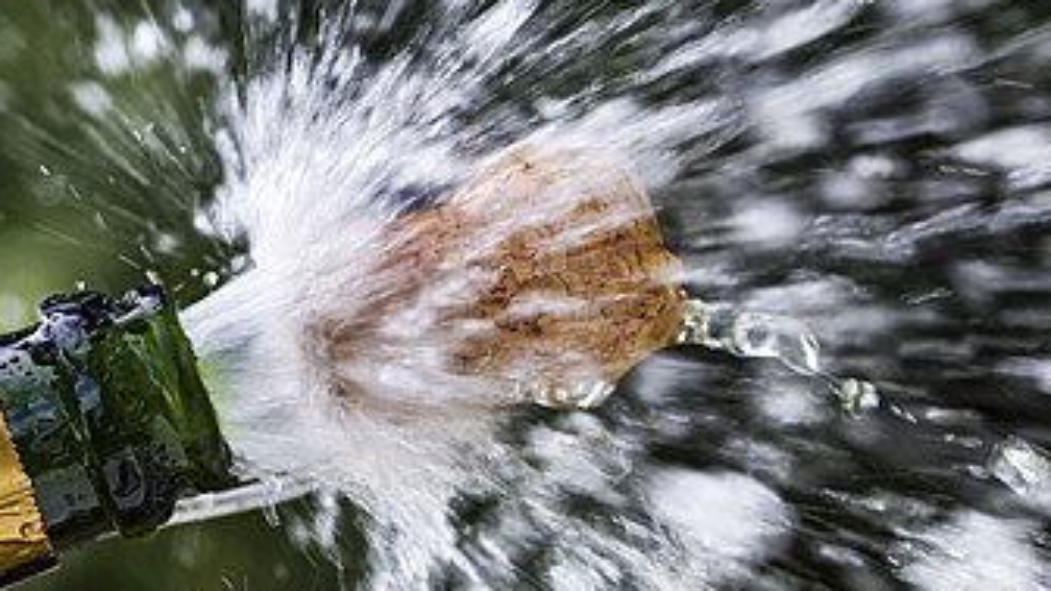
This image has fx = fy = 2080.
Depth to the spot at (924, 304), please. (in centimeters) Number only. 30.5
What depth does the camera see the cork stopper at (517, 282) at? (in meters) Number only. 0.247
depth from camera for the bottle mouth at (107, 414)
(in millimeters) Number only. 241
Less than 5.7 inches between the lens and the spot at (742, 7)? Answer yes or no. no
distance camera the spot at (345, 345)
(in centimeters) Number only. 26.0
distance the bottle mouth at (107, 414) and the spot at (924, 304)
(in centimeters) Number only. 13.1
